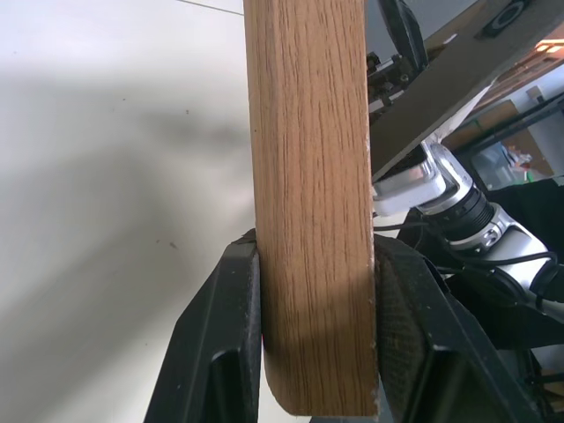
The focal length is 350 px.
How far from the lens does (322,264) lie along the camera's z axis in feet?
0.26

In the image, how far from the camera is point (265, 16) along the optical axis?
0.288 ft

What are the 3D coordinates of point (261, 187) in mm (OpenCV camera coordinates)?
(-5, -6, 87)

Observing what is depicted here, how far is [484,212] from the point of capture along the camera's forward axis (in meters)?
0.32

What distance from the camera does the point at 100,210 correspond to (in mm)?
198

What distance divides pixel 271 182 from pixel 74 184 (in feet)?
0.52

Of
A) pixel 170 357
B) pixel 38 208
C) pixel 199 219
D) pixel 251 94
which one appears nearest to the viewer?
pixel 170 357

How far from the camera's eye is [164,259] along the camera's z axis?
217 millimetres

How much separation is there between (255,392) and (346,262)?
3.4cm

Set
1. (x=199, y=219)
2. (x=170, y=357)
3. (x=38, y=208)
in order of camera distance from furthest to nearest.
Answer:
(x=199, y=219)
(x=38, y=208)
(x=170, y=357)

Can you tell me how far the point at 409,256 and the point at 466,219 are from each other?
0.28 m

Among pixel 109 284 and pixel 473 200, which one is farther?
pixel 473 200

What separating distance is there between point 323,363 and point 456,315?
0.03m

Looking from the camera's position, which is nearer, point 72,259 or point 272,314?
point 272,314

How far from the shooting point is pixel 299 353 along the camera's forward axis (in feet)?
0.27

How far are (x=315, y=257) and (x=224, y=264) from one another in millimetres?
21

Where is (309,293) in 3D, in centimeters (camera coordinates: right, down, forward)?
(0.6, 1.9, 8.0)

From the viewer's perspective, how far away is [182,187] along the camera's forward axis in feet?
0.83

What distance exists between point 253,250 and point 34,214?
5.67 inches

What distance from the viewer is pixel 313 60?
8.6 cm

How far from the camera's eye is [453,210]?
1.037 ft

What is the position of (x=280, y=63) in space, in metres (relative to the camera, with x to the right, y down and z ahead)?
(0.000, -0.037, 0.086)
